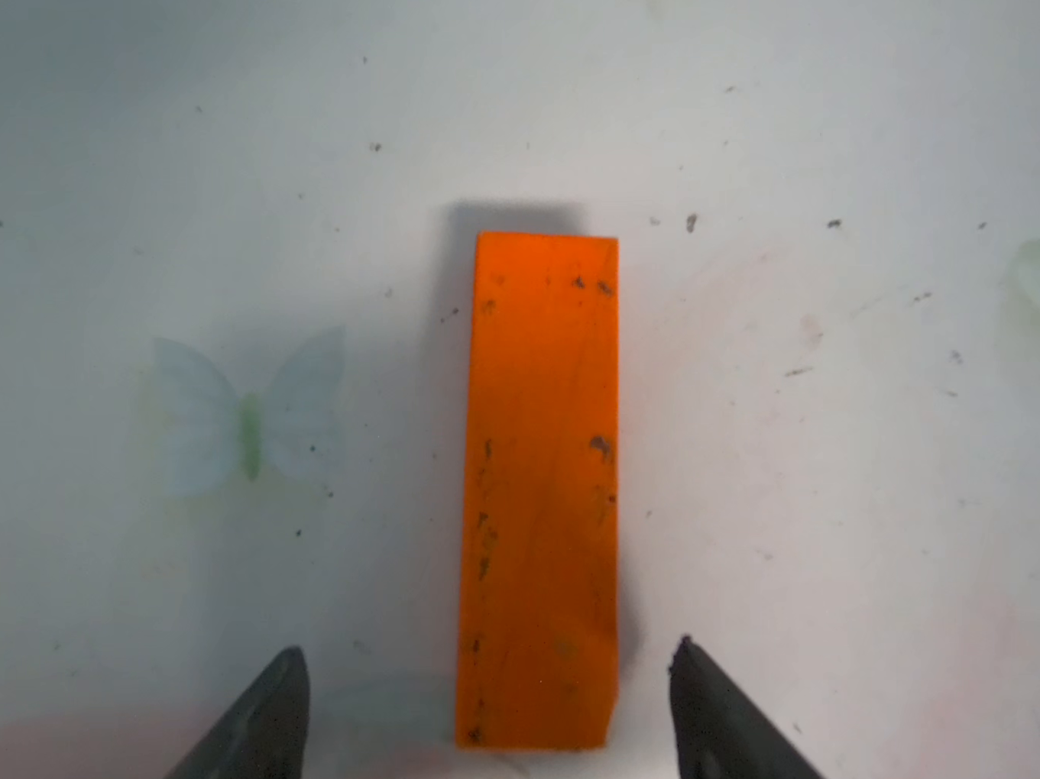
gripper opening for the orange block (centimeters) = 2.8
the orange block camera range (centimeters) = 9.1
